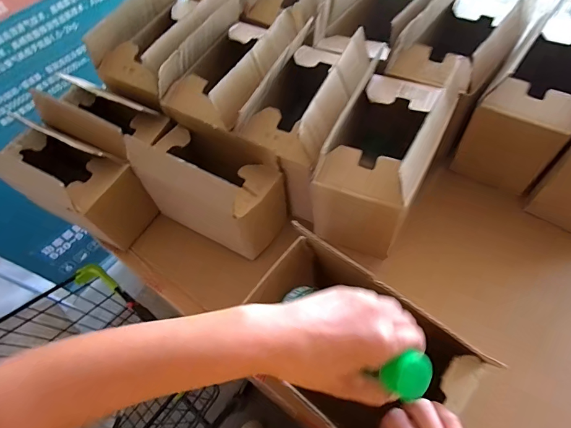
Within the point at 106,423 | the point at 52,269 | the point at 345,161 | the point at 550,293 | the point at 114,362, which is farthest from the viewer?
the point at 52,269

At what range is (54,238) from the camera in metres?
1.14

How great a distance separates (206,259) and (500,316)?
0.55 metres

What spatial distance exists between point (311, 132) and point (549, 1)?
101.18 inches

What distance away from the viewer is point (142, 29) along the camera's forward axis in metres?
0.65

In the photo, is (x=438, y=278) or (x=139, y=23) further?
(x=438, y=278)

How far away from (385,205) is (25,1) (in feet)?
2.75

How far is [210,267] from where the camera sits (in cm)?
68.7

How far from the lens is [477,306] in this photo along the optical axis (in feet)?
2.16

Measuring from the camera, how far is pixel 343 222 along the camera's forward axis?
0.54 meters

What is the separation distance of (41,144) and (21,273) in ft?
3.75

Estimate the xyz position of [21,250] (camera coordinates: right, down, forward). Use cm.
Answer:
(-78.9, 10.9, 110.3)

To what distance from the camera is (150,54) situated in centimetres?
54.8

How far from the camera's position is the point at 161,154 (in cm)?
55.8

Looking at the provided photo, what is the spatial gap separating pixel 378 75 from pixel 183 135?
0.32m

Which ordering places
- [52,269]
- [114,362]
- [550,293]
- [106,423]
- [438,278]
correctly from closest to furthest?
[114,362]
[550,293]
[438,278]
[106,423]
[52,269]

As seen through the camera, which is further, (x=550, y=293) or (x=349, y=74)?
(x=550, y=293)

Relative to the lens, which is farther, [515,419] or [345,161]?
[515,419]

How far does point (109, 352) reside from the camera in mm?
246

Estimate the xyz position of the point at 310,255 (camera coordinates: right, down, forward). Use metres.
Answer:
(0.031, 0.052, 0.441)

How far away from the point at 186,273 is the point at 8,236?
2.399 feet

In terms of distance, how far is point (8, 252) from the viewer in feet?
3.56

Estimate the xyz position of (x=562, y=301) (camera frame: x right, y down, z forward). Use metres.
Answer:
(0.453, 0.143, 0.571)
